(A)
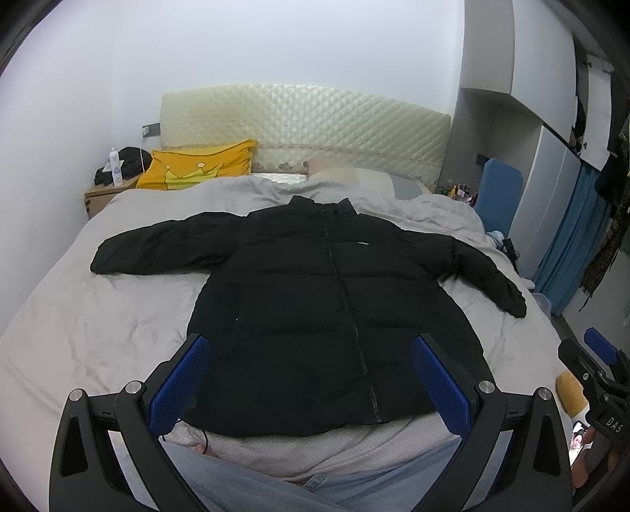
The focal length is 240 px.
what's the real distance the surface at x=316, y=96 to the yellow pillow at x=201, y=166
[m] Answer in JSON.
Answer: {"answer_m": 0.744}
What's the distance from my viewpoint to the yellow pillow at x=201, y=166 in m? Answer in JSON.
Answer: {"answer_m": 1.123}
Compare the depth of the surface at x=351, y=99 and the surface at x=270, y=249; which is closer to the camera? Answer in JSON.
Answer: {"answer": "surface at x=270, y=249"}
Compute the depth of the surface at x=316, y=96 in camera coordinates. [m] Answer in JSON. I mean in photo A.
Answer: {"answer_m": 1.122}
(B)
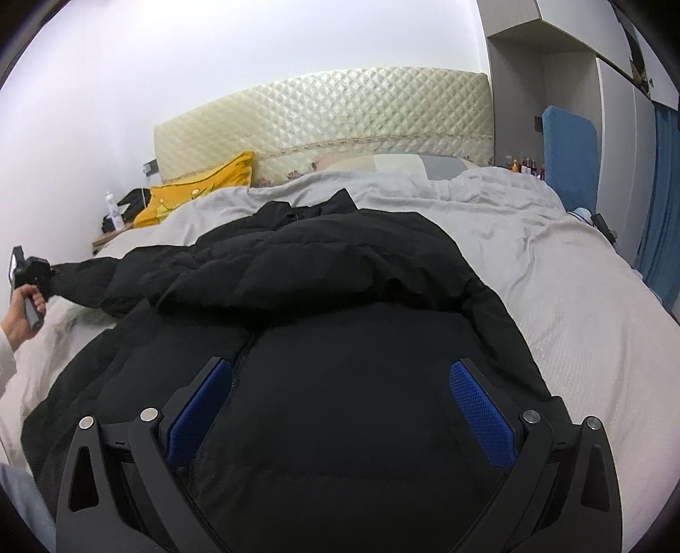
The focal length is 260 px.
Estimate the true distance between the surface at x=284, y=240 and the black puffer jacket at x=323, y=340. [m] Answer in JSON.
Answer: {"answer_m": 0.128}
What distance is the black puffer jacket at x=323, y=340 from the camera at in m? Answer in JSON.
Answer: {"answer_m": 0.243}
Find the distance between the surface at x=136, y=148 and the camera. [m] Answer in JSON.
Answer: {"answer_m": 1.100}
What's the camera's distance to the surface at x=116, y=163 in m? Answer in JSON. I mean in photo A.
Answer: {"answer_m": 0.972}
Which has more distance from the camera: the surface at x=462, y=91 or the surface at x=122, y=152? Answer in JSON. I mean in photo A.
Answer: {"answer": "surface at x=122, y=152"}
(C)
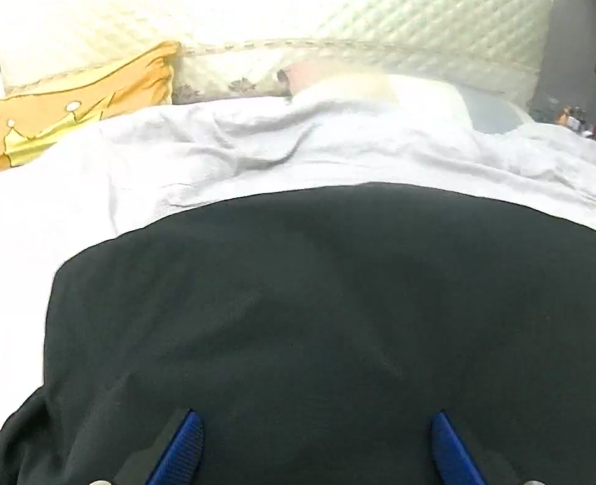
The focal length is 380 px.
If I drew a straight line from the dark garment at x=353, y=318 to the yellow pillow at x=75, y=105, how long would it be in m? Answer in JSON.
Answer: {"answer_m": 0.983}
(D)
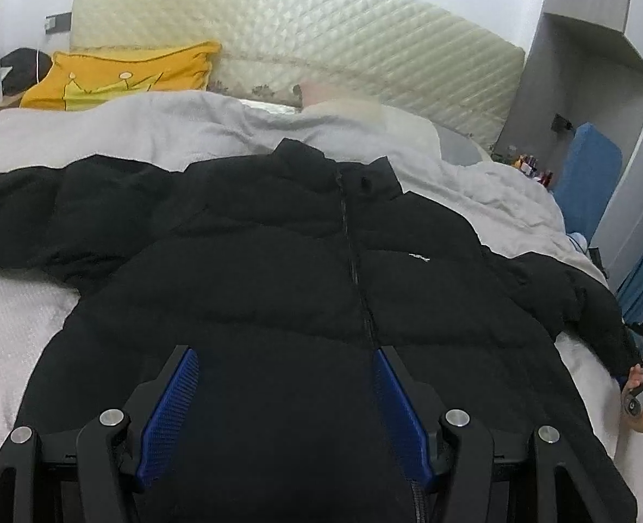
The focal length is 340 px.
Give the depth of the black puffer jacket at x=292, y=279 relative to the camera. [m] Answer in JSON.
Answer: {"answer_m": 0.331}
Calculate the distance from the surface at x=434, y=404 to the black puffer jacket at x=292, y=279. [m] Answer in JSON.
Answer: {"answer_m": 0.255}
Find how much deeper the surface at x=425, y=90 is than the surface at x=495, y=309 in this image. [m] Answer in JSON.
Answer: {"answer_m": 0.693}
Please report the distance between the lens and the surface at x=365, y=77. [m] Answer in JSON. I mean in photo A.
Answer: {"answer_m": 1.104}
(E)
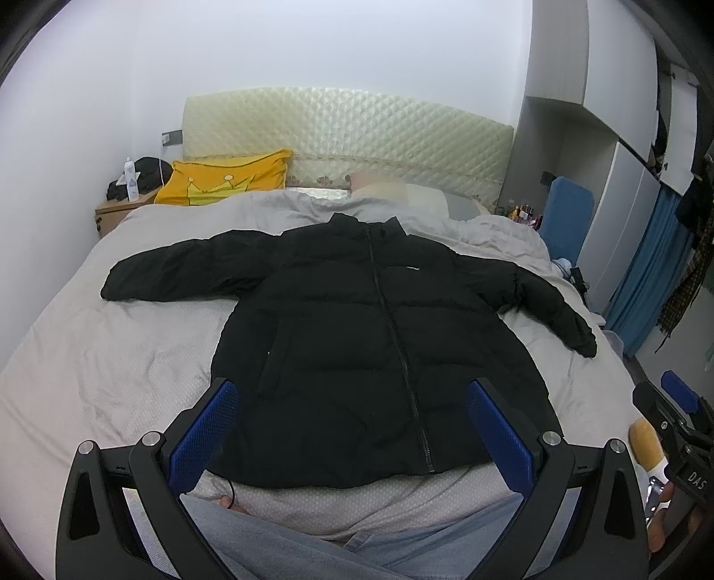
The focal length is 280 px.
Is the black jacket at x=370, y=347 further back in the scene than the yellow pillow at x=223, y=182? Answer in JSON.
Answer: {"answer": false}
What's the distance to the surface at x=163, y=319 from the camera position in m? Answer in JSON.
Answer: {"answer_m": 0.499}
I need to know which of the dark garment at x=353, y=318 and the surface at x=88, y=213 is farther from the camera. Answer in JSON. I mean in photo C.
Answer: {"answer": "surface at x=88, y=213"}
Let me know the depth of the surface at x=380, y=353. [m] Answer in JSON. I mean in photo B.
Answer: {"answer_m": 0.225}
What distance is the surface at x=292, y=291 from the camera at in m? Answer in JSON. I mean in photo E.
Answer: {"answer_m": 0.553}
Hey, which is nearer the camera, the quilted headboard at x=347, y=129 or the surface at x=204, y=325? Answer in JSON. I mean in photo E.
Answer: {"answer": "surface at x=204, y=325"}
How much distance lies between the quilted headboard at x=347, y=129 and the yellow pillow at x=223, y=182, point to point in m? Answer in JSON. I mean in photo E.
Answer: {"answer_m": 0.653}
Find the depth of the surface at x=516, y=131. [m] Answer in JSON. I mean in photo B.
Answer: {"answer_m": 0.914}
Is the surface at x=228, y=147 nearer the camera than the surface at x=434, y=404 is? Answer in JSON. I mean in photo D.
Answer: {"answer": false}
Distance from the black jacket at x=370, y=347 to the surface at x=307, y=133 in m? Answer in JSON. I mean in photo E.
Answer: {"answer_m": 1.190}
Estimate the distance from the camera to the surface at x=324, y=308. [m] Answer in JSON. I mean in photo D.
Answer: {"answer_m": 0.314}
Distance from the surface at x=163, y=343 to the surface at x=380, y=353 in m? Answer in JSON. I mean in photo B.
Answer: {"answer_m": 0.248}
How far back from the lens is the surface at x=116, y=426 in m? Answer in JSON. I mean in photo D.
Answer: {"answer_m": 0.064}
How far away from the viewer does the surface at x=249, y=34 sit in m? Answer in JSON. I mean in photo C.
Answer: {"answer_m": 0.945}
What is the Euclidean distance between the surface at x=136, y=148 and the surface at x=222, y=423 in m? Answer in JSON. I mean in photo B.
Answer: {"answer_m": 1.776}
